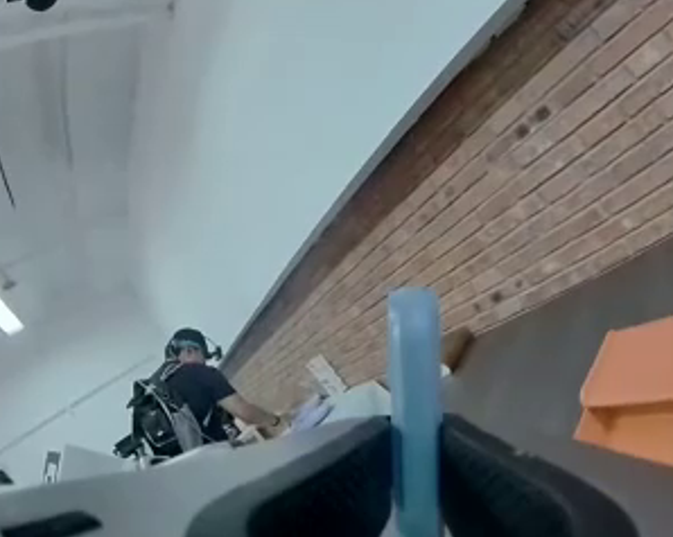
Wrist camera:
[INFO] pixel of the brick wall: column 647, row 131
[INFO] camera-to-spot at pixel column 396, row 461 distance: 9.9 cm
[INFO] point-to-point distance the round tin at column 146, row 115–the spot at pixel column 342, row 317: not found
